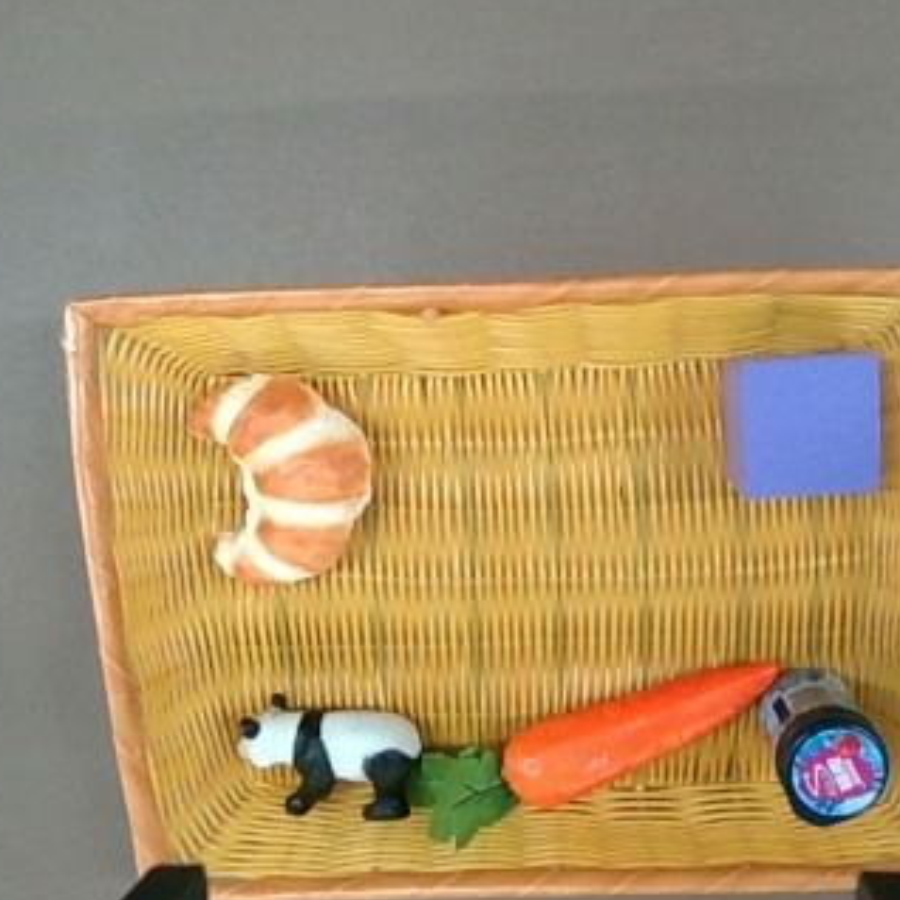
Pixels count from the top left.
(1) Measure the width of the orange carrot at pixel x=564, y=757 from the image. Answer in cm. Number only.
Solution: 3.4
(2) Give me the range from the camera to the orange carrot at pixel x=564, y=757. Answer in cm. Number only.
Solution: 52.9
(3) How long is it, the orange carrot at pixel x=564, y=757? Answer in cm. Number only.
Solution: 14.0
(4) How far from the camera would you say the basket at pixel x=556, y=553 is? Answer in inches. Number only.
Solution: 21.7
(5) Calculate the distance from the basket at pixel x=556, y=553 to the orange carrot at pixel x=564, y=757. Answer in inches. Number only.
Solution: 3.9
